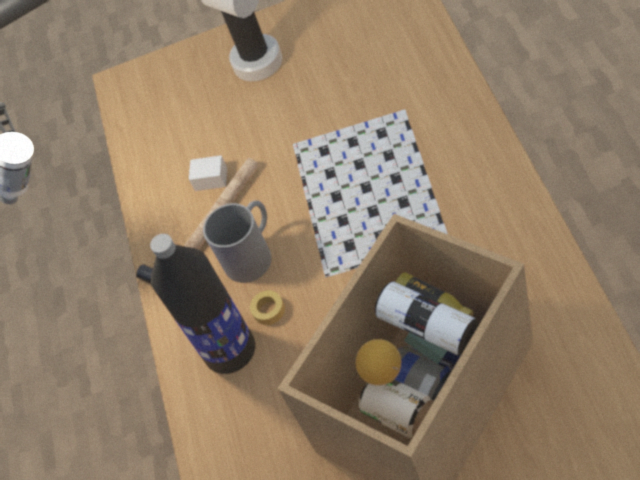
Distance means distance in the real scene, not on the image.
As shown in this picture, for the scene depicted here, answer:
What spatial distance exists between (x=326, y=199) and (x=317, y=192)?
2.4 cm

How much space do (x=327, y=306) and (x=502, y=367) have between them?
0.326m

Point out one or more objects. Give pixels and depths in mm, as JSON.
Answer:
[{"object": "can", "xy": [425, 317], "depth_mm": 1338}]

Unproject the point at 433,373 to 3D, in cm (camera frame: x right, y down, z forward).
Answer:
(15.8, 18.6, 141.8)

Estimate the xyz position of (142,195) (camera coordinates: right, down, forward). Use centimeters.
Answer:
(-32.2, -8.1, 184.5)

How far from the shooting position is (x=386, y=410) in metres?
1.372

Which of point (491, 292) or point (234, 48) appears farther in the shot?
point (234, 48)

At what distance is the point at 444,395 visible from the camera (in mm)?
1256

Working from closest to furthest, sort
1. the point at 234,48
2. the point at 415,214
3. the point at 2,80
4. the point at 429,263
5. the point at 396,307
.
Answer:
the point at 396,307, the point at 429,263, the point at 415,214, the point at 234,48, the point at 2,80

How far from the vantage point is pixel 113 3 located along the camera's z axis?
3.330 metres

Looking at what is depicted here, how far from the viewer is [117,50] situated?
3198mm

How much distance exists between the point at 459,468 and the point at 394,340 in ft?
0.764

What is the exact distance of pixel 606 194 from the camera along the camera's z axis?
250.0 centimetres

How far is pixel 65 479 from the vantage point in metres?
2.403

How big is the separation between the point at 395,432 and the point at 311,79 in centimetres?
73.4

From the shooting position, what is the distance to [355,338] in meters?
1.440

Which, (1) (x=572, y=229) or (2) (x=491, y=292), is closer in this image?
(2) (x=491, y=292)

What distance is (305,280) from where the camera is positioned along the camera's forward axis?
1.663 m
